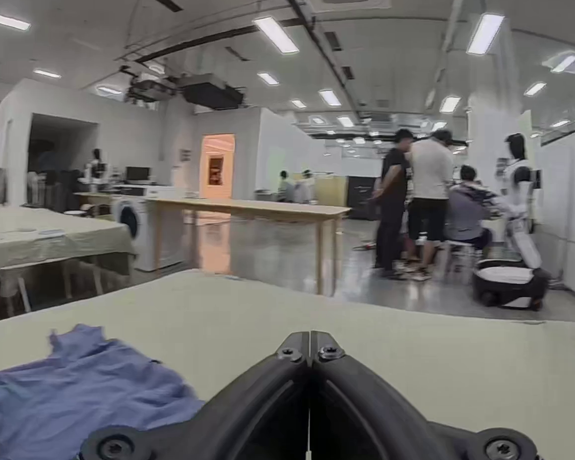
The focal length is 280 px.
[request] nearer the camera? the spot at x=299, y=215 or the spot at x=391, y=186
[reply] spot at x=299, y=215
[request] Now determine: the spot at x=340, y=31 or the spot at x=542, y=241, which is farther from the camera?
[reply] spot at x=340, y=31
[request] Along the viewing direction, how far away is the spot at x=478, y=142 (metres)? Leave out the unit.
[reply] 4.69
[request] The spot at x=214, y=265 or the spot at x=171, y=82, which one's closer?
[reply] spot at x=214, y=265
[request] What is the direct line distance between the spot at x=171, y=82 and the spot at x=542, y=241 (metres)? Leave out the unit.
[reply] 8.66
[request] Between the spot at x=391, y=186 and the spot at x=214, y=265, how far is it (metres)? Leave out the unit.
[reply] 2.22
